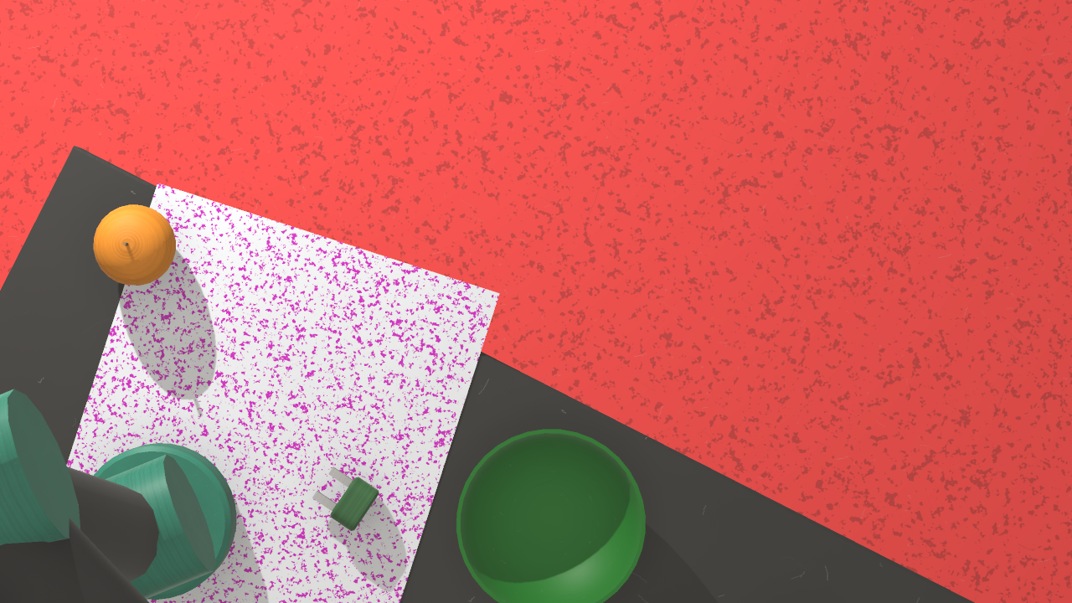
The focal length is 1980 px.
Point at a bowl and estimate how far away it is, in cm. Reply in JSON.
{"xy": [550, 520], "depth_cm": 152.3}
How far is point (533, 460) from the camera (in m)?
1.516
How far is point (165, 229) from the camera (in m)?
1.485
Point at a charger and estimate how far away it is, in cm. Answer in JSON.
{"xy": [349, 500], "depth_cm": 150.2}
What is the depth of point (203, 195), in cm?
221.2
